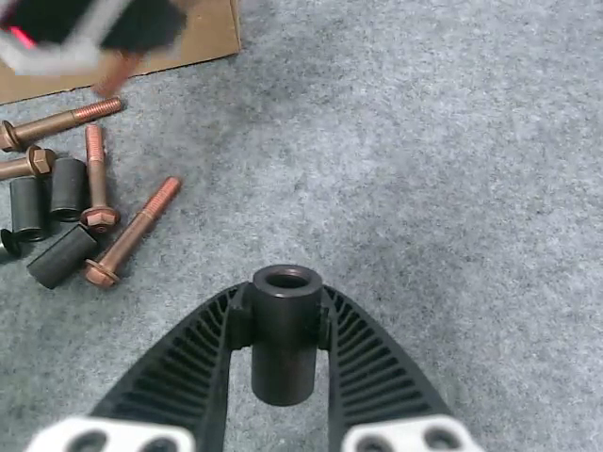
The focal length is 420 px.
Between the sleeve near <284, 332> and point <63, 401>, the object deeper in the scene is point <63, 401>.
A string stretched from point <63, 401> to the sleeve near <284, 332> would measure 16 cm.
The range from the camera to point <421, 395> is 9 cm.
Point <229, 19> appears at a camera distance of 27 cm.
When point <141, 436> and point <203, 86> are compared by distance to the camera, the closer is point <141, 436>.
